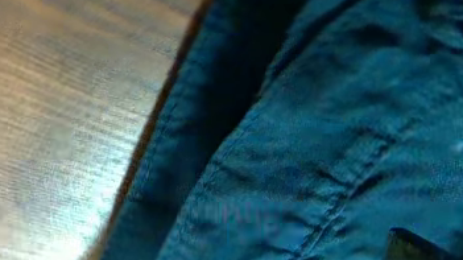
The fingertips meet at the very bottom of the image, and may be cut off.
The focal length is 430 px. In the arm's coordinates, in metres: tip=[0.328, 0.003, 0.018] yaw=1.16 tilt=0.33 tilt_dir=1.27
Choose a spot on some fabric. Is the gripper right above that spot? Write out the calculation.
Fabric: pixel (383, 107)
Where the gripper would land: (143, 184)
Error right in the picture ≈ 0.074 m
Error up in the picture ≈ 0.016 m
Picture right, in the arm's axes = (cos(yaw), sin(yaw)) = (cos(1.16), sin(1.16)) = (0.399, 0.917)
Picture up, in the arm's axes = (-sin(yaw), cos(yaw)) = (-0.917, 0.399)
Move = error right * picture right + error up * picture up = 0.074 * (0.399, 0.917) + 0.016 * (-0.917, 0.399) = (0.015, 0.074) m
Target = tip + move = (0.328, 0.003) + (0.015, 0.074) = (0.343, 0.077) m
Length of the move = sqrt(0.015^2 + 0.074^2) = 0.076 m
Lined up (within 0.02 m)? 0.076 >= 0.02, so no
